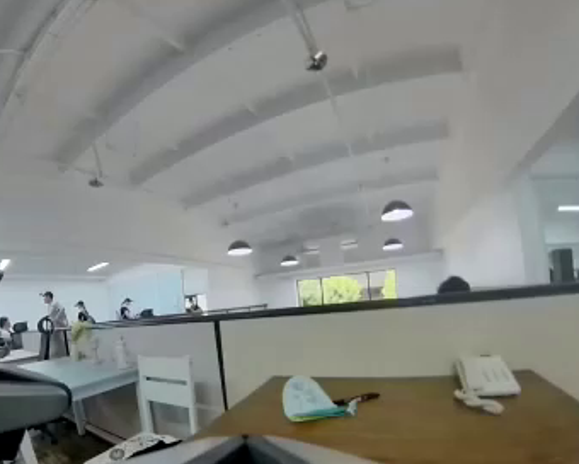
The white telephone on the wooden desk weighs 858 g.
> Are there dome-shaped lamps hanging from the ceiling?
Yes, several dome-shaped lamps hang from the ceiling.
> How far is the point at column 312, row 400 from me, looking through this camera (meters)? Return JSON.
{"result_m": 0.61}
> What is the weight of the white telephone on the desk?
The white telephone weighs 858 g.
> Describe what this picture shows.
It shows a bright, white office with an arched ceiling and hanging lamps, where a wooden desk holding a phone stands against a low partition and several people are in the background on the left.
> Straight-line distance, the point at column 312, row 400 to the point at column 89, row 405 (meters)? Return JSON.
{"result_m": 2.16}
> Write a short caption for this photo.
A wooden desk by a low partition in a bright white office.
